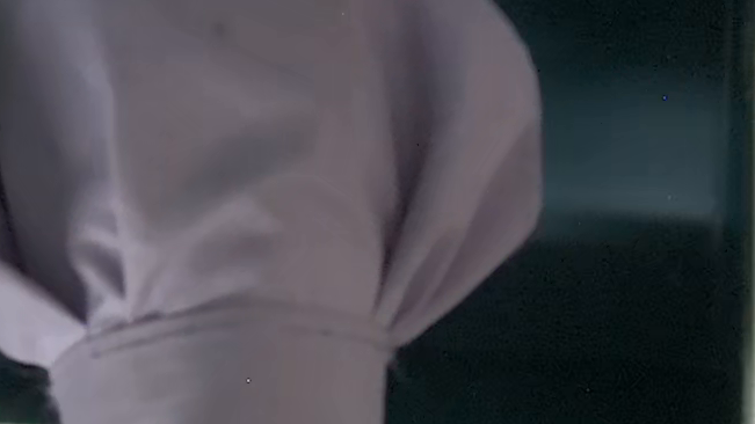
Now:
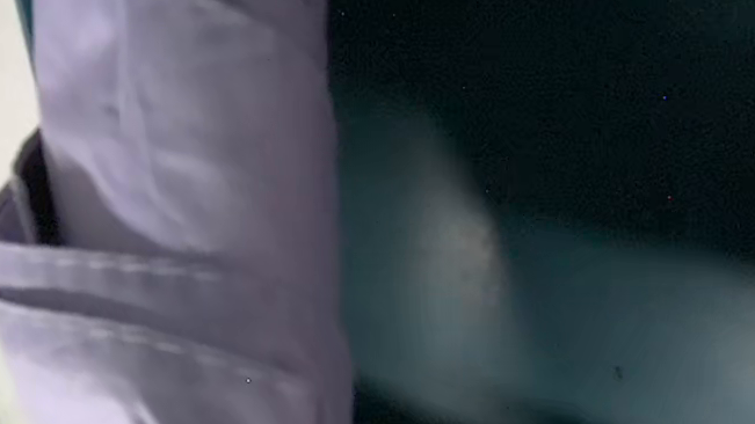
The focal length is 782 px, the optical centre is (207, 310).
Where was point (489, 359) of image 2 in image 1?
hidden
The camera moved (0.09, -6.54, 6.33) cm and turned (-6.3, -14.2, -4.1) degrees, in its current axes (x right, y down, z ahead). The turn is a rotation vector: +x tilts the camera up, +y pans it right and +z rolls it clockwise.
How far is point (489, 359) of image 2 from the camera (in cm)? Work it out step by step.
In image 1: hidden, so can't triangulate
Depth ≈ 15.7 cm
